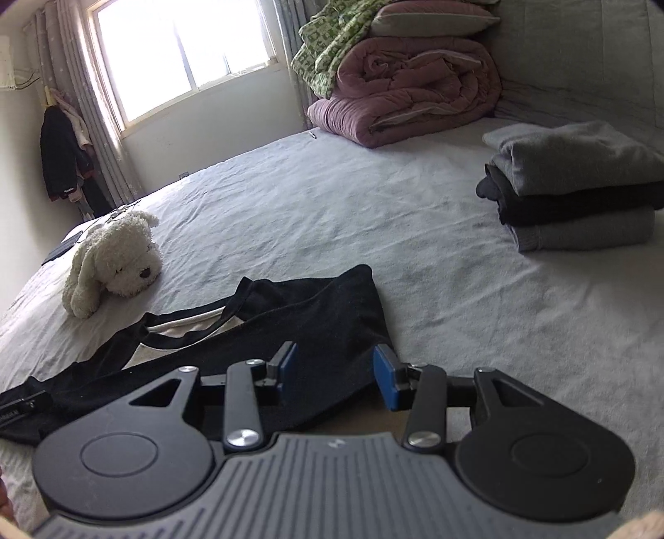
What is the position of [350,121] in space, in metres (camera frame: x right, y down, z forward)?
(0.044, -0.416, 0.760)

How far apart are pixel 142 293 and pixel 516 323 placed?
1.642 ft

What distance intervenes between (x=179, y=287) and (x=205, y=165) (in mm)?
2162

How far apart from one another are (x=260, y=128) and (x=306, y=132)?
3.631 ft

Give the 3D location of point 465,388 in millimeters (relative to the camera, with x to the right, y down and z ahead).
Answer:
(40, 34, 83)

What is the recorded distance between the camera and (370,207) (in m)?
0.445

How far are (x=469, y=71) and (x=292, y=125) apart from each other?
1.716 meters

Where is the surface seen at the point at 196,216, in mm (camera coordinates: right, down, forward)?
(-326, -141, 676)

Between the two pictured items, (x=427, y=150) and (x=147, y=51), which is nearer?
(x=427, y=150)

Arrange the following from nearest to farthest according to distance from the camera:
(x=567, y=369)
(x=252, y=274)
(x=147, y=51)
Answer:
(x=567, y=369), (x=252, y=274), (x=147, y=51)

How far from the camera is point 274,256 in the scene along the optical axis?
400 millimetres

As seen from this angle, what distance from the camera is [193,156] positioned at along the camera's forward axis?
213.5cm

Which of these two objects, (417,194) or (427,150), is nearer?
(417,194)

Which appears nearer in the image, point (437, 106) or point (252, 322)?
point (252, 322)

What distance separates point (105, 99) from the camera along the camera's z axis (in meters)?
1.640

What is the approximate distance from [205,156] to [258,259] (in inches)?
85.75

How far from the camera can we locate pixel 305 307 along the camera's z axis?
0.285m

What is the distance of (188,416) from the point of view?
6.7 cm

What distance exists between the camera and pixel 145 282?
0.437 metres

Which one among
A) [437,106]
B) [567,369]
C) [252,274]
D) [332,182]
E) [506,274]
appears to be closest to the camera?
[567,369]

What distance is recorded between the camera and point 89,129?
64.14 inches

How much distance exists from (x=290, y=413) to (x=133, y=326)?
272 millimetres

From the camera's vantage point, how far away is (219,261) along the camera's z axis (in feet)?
1.414
